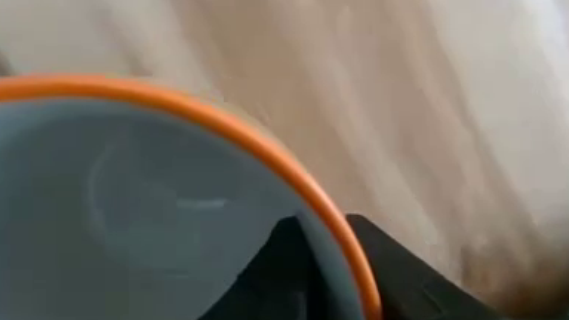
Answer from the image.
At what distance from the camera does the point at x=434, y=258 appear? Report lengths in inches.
It's about 7.7 in away.

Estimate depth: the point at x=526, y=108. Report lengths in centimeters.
Its depth is about 19.2 cm.

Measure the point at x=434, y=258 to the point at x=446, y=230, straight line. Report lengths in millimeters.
Looks like 13 mm.

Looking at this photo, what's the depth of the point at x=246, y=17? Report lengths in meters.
The point at x=246, y=17 sits about 0.161 m away.

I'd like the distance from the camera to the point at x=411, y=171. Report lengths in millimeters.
186 mm from the camera.

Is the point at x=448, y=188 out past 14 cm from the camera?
Yep.

